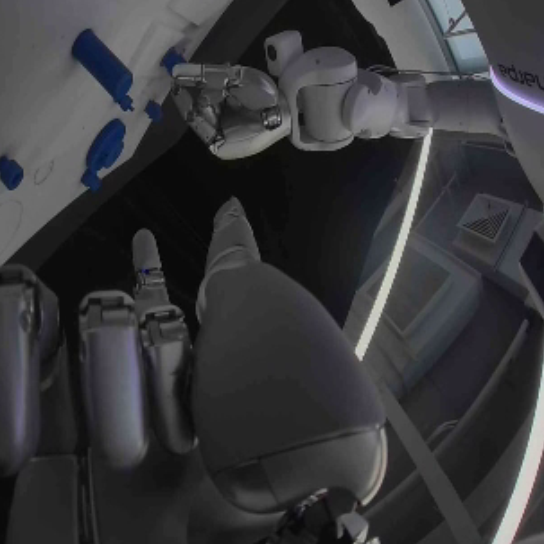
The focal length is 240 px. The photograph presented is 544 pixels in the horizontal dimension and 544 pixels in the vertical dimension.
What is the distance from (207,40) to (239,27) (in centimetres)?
15.7

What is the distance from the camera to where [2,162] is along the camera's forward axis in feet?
0.23

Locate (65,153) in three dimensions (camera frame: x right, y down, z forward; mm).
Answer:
(-183, -91, 156)

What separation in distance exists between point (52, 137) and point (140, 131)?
25.2 centimetres

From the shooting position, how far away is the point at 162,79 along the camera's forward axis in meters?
0.27

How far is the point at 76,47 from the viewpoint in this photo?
0.260 ft

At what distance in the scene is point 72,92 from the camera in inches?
4.20

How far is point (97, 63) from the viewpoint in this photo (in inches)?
3.43

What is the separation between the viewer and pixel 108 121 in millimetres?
204

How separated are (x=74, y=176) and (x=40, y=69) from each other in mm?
180

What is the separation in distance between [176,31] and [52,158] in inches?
6.57

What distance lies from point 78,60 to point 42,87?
2.4 cm

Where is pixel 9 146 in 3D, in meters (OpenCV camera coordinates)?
(-0.139, -0.059, 0.073)

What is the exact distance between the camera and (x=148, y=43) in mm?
161

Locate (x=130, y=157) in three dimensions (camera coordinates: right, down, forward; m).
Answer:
(-0.254, -0.176, 0.375)

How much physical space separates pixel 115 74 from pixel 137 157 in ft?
1.33

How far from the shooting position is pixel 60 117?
10.9 centimetres

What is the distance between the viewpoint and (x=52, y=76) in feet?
0.25
